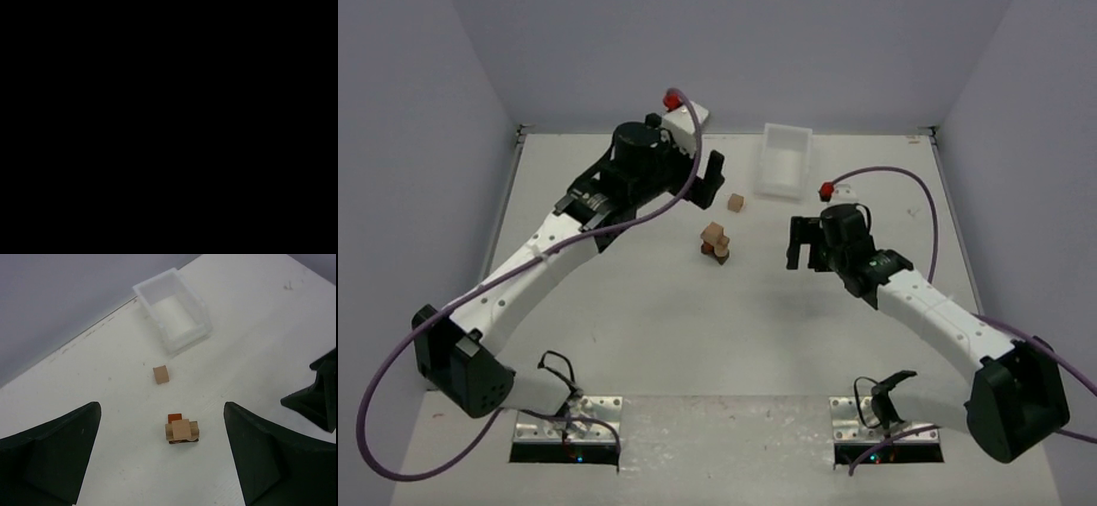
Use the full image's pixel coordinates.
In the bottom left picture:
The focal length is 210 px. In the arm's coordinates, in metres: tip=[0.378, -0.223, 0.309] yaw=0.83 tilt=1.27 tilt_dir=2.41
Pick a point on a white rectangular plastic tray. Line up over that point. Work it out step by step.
White rectangular plastic tray: at (190, 340)
Going straight down, the gripper lands at: (171, 454)
Gap right in the picture ≈ 0.048 m
Gap up in the picture ≈ 0.258 m
Picture right, in the arm's axes = (cos(yaw), sin(yaw)) = (cos(0.83), sin(0.83)) = (0.675, 0.738)
Picture up, in the arm's axes = (-sin(yaw), cos(yaw)) = (-0.738, 0.675)
Move = gap right × picture right + gap up × picture up = 0.048 × (0.675, 0.738) + 0.258 × (-0.738, 0.675) = (-0.158, 0.210) m
Target = tip + move = (0.378, -0.223) + (-0.158, 0.210) = (0.220, -0.013) m
Length of the move = √((-0.158)² + 0.210²) = 0.263 m
Lined up before the move (within 0.02 m)? 0.263 ≥ 0.02, so no
